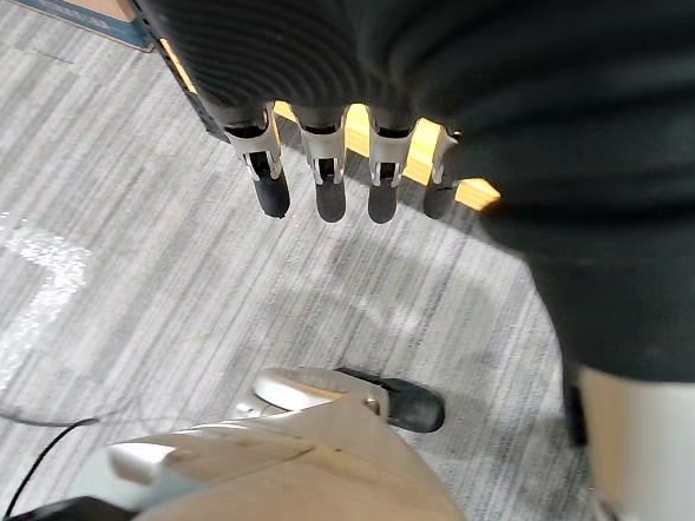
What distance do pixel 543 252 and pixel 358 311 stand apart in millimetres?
509

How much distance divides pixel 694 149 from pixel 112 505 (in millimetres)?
139

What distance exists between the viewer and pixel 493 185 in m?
0.068

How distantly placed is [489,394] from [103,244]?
66.9 cm

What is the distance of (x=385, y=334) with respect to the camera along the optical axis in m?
0.554

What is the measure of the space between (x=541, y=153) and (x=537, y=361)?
1.927 ft

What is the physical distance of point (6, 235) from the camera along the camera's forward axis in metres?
0.612

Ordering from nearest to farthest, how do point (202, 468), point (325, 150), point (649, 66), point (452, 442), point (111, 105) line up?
point (649, 66), point (202, 468), point (325, 150), point (452, 442), point (111, 105)

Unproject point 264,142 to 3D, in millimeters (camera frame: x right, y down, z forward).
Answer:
(-30, -42, 131)

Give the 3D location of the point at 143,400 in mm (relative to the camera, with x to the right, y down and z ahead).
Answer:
(-310, 214, 538)

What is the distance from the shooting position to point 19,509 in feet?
1.632

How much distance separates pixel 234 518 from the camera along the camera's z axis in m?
0.086

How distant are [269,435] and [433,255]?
0.488 meters

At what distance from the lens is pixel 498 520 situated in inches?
19.33

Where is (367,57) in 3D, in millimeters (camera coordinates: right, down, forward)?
(4, -37, 67)

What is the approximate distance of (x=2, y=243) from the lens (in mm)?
608

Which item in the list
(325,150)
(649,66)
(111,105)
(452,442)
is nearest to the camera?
(649,66)

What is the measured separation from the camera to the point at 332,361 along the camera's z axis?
0.543 metres

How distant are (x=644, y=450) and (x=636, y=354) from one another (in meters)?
0.020

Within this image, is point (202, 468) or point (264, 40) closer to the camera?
point (264, 40)

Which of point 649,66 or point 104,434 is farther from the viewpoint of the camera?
point 104,434

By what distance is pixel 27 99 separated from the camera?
2.215 feet

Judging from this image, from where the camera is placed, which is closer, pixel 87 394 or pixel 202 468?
pixel 202 468
